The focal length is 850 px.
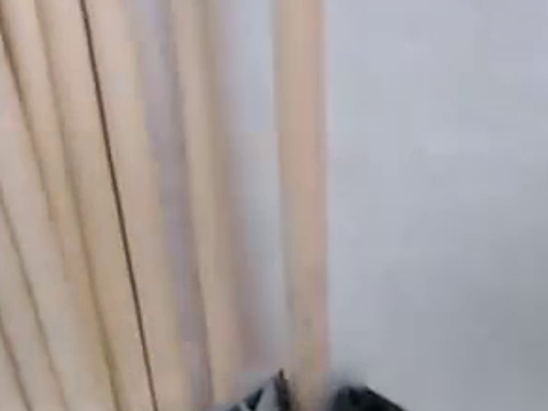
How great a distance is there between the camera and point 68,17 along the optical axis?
13.4 centimetres

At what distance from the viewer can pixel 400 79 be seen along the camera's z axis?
0.13 m

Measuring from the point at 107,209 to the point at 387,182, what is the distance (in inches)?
1.82

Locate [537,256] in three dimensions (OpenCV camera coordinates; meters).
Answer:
(0.041, 0.008, 0.130)

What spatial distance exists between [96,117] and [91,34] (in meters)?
0.01

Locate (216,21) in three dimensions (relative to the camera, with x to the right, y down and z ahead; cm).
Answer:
(-0.8, -2.7, 13.0)

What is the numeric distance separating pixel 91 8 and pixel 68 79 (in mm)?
12

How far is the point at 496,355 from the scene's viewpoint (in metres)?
0.14

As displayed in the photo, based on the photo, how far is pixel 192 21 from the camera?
0.427ft

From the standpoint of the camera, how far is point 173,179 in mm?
141

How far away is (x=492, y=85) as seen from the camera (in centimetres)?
12.5

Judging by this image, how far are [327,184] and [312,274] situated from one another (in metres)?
0.01

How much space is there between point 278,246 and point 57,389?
48 mm

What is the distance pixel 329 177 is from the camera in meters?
0.13

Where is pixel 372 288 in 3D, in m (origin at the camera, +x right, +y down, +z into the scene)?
(0.016, 0.013, 0.135)

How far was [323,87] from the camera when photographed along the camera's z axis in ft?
0.42

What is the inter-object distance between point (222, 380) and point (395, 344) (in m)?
0.03

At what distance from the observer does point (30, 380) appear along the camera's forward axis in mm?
151
